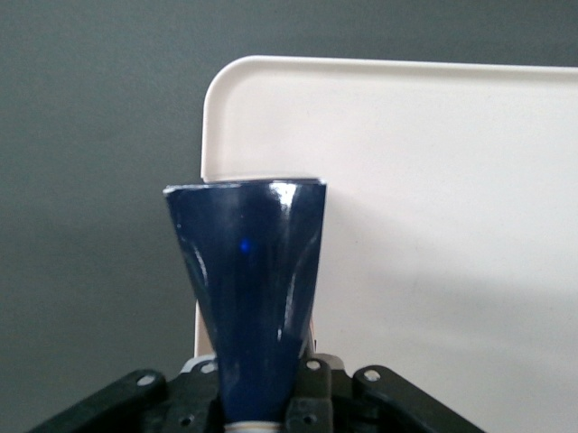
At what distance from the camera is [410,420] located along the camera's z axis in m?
0.089

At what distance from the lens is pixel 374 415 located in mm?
102

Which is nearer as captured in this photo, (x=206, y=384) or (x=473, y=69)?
(x=206, y=384)

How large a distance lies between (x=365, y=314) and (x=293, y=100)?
0.146 meters

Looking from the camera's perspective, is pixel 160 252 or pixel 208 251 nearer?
pixel 208 251

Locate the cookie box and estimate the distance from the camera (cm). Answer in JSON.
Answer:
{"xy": [248, 289], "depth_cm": 10.5}

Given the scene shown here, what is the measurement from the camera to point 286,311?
4.24 inches

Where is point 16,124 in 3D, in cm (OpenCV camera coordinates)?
(-19.1, -6.8, 24.3)

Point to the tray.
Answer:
(433,225)

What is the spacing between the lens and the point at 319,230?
115 millimetres

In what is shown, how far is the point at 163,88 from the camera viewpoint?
0.232m

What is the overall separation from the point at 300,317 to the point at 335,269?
120 millimetres

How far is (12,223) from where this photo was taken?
24.7 centimetres

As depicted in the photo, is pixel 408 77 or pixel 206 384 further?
pixel 408 77

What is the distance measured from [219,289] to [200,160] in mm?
147

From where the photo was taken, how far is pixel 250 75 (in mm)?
223

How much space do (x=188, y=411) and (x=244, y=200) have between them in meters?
0.058

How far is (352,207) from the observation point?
0.225 meters

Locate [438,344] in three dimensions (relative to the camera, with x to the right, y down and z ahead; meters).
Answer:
(0.095, 0.080, 0.226)
